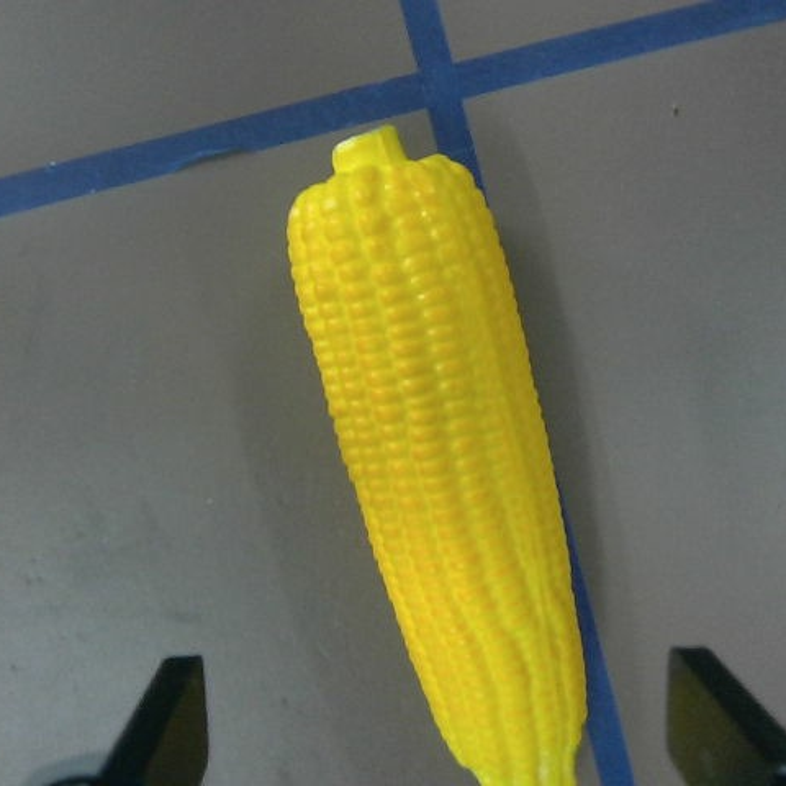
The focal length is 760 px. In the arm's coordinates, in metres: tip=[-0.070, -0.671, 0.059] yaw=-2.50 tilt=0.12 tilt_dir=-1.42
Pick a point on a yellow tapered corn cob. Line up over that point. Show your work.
Yellow tapered corn cob: at (398, 266)
Going straight down, the gripper lands at: (421, 638)
Gap right in the picture ~ -0.004 m
Gap up in the picture ~ 0.087 m
Picture right, in the arm's axes = (cos(yaw), sin(yaw)) = (cos(-2.50), sin(-2.50)) = (-0.801, -0.598)
Picture up, in the arm's axes = (-sin(yaw), cos(yaw)) = (0.598, -0.801)
Move = gap right * picture right + gap up * picture up = -0.004 * (-0.801, -0.598) + 0.087 * (0.598, -0.801) = (0.055, -0.067) m
Goal = tip + move = (-0.070, -0.671) + (0.055, -0.067) = (-0.015, -0.738) m
Distance to move = sqrt(0.055**2 + (-0.067)**2) = 0.087 m
Lined up before the move (within 0.02 m)? 0.087 >= 0.02, so no
